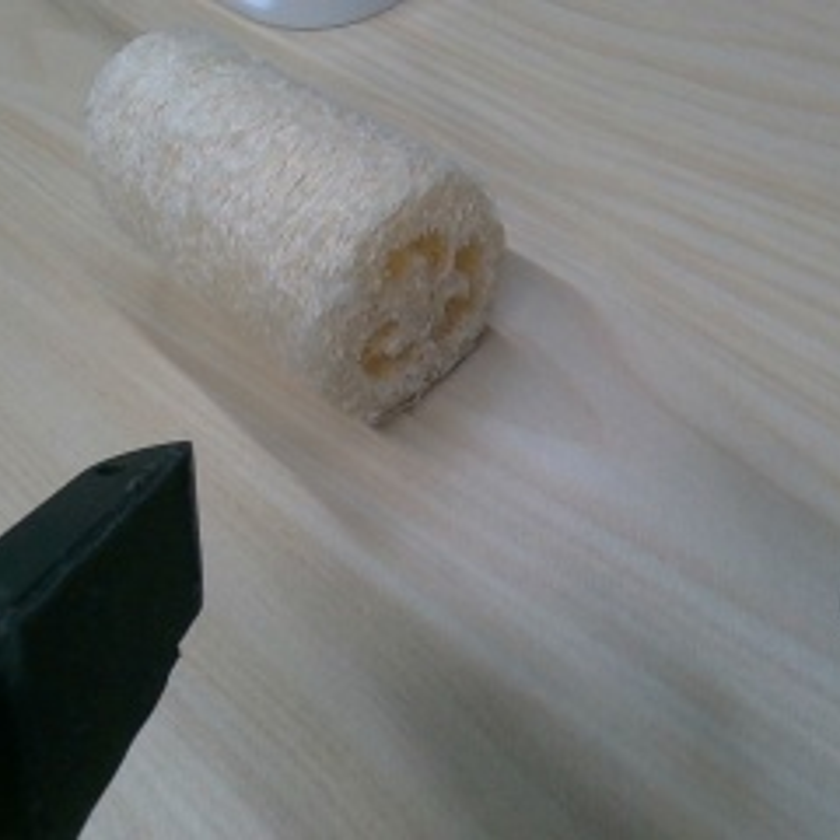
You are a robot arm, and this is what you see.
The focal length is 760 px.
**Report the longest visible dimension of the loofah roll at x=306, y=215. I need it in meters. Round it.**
0.09 m.

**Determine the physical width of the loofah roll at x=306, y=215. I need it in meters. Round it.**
0.04 m.

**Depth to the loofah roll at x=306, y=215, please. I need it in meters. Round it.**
0.12 m.

